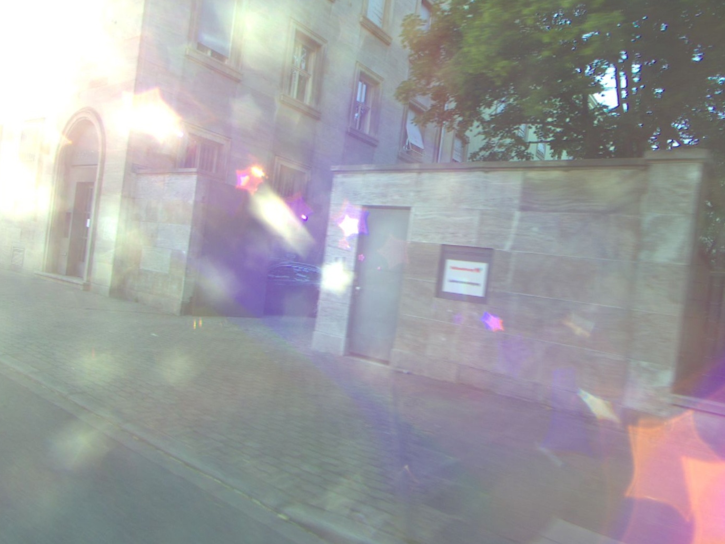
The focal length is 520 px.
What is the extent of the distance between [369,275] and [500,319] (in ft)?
8.10

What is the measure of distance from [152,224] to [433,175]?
7684mm

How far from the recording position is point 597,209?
252 inches

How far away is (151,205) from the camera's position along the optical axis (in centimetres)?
1286

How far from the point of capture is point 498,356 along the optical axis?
707 centimetres

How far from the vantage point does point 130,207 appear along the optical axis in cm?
1333

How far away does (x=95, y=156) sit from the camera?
14575mm

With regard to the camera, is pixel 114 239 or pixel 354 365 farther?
pixel 114 239

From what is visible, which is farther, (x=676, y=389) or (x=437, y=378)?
(x=437, y=378)

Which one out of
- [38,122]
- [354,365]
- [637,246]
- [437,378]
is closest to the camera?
[637,246]

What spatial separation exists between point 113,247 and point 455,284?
9.30m

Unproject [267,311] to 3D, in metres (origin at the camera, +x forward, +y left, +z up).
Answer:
(15.44, 2.76, -1.13)

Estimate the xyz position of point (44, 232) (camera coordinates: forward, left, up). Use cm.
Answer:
(1572, 916, 108)

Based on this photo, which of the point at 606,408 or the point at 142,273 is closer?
the point at 606,408

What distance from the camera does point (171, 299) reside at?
12.0 meters

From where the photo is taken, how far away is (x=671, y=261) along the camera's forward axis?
5.61 m

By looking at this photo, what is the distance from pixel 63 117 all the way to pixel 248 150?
16.9 feet

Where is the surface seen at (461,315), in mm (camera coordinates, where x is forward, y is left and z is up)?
(7466, -1449, -617)

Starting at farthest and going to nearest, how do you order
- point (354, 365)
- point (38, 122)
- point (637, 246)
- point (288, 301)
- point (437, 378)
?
point (38, 122), point (288, 301), point (354, 365), point (437, 378), point (637, 246)

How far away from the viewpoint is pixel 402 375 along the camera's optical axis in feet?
25.3

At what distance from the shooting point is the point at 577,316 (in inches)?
254

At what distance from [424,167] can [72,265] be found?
11696 mm

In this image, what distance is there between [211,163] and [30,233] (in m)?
5.66
